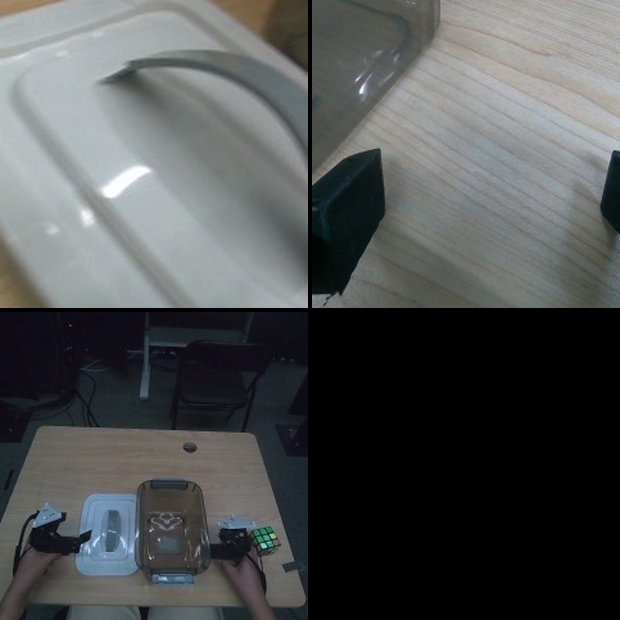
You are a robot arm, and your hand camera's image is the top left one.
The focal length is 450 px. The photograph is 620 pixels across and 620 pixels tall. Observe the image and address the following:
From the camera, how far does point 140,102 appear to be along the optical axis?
0.201 m

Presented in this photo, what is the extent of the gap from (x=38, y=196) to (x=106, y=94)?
0.204 ft

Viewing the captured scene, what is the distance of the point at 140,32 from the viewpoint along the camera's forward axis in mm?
233

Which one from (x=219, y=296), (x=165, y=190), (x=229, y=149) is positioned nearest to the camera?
(x=219, y=296)

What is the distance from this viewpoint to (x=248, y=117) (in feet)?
0.709

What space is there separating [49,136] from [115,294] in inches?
2.69

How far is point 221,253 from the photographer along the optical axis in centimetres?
16.8

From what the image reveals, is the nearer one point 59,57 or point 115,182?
point 115,182

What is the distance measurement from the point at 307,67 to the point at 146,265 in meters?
0.158

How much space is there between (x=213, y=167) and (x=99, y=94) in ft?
0.190

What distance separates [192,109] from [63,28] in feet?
0.236

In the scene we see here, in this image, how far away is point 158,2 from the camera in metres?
0.248

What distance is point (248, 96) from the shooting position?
0.734 feet

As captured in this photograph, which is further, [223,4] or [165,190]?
[223,4]

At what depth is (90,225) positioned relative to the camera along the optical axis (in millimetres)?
160

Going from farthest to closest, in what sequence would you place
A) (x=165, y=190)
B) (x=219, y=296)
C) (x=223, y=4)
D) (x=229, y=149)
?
(x=223, y=4) → (x=229, y=149) → (x=165, y=190) → (x=219, y=296)

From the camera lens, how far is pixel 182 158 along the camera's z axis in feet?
0.625

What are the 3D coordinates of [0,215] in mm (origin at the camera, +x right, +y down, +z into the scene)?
(-51, 21, 144)

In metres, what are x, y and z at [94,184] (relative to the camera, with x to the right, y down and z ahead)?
(-0.023, 0.011, 0.168)

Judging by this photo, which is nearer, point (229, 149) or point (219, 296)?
point (219, 296)

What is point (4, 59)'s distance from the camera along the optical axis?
19.2cm

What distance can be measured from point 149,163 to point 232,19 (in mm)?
113

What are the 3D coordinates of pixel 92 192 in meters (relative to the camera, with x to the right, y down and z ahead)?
(-0.023, 0.014, 0.166)
